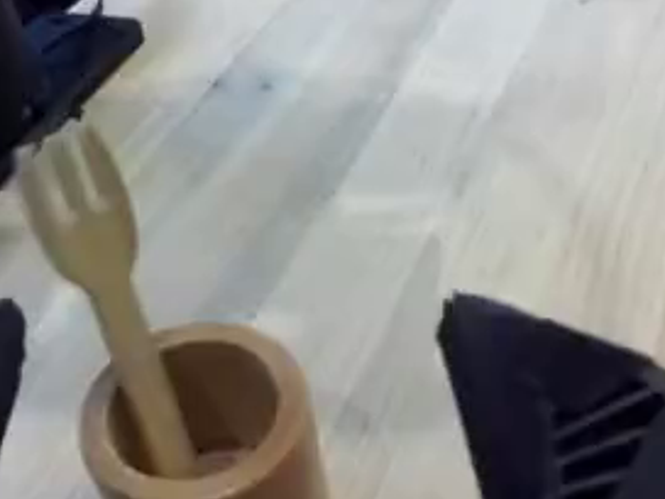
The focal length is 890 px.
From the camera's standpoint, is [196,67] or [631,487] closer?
[631,487]

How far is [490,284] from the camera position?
0.317m

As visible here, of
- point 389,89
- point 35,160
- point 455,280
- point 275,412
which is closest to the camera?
point 35,160

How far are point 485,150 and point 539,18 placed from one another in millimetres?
112

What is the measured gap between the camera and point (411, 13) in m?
0.472

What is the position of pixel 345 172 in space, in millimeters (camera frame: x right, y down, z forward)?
(5, -32, 376)

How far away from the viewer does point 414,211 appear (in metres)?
0.352

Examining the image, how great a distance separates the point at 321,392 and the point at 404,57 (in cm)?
20.8

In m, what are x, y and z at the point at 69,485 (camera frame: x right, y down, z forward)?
(-0.082, 0.074, 0.269)

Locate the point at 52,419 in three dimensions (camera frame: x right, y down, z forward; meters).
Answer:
(-0.094, 0.057, 0.289)

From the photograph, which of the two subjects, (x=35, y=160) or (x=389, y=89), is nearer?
(x=35, y=160)

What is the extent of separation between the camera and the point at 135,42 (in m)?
0.471

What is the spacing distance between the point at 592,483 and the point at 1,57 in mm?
318

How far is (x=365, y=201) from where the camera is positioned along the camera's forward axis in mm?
359

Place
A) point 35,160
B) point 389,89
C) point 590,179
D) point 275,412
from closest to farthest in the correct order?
point 35,160 → point 275,412 → point 590,179 → point 389,89

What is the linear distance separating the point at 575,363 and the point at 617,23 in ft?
0.982

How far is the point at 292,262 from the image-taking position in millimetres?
337

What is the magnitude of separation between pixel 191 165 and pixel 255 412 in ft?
0.583

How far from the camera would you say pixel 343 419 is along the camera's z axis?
27.8 centimetres

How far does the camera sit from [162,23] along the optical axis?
0.491 meters

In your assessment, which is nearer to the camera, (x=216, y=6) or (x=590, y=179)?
(x=590, y=179)

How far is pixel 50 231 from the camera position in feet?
0.648

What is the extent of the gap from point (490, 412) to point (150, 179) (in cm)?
24.2
